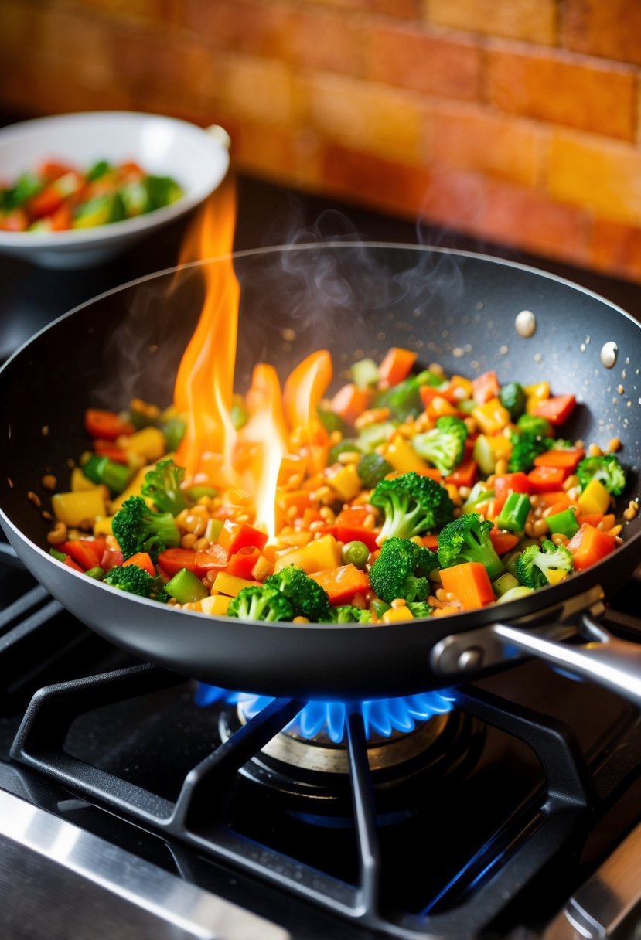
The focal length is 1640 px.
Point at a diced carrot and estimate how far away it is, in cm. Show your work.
Location: (342, 582)
Edges: (309, 575), (369, 583)
Span in pixels = sqrt((369 - 309)^2 + (583 - 575)^2) = 61 px
Actual span ≈ 2.3 cm
Depth = focal length * actual span / span in pixels = 1640 * 2.3 / 61 = 61.8 cm
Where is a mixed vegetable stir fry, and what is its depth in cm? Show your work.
Location: (363, 512)
Edges: (52, 531), (622, 484)
Span in pixels = sqrt((622 - 52)^2 + (531 - 484)^2) = 572 px
Actual span ≈ 24.0 cm
Depth = focal length * actual span / span in pixels = 1640 * 24.0 / 572 = 68.8 cm
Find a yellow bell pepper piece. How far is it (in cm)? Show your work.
Location: (311, 556)
Edges: (274, 563), (339, 550)
Span in pixels = sqrt((339 - 274)^2 + (563 - 550)^2) = 66 px
Actual span ≈ 2.7 cm
Depth = focal length * actual span / span in pixels = 1640 * 2.7 / 66 = 67.1 cm
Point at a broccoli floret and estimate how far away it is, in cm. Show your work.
Location: (412, 505)
Edges: (372, 505), (453, 503)
Span in pixels = sqrt((453 - 372)^2 + (505 - 503)^2) = 81 px
Actual span ≈ 3.3 cm
Depth = focal length * actual span / span in pixels = 1640 * 3.3 / 81 = 66.8 cm
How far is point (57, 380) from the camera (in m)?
0.737
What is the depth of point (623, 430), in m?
0.699
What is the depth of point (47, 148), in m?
0.969
